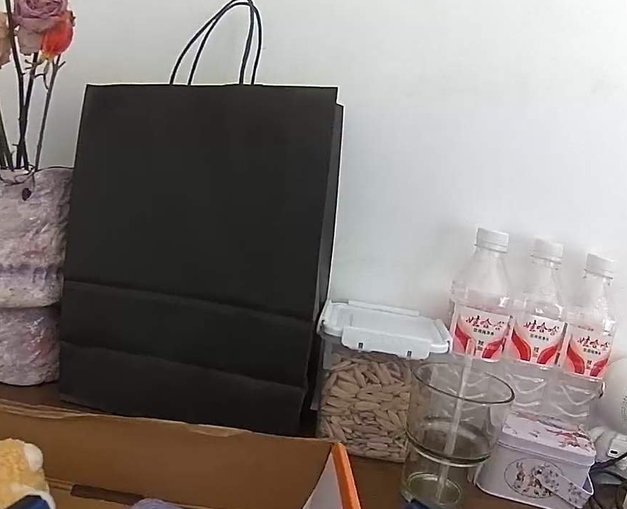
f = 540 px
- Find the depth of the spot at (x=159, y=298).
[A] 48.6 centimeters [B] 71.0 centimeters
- A
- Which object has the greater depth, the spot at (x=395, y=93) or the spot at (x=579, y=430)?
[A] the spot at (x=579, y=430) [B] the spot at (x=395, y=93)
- B
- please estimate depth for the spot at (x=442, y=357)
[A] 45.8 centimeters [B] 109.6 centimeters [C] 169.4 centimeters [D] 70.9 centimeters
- A
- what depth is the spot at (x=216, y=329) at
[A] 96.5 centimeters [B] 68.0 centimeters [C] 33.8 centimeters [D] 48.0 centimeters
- D
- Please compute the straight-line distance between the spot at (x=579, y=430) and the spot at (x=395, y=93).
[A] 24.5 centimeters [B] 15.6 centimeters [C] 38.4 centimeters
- C
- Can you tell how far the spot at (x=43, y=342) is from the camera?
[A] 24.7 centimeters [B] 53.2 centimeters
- B
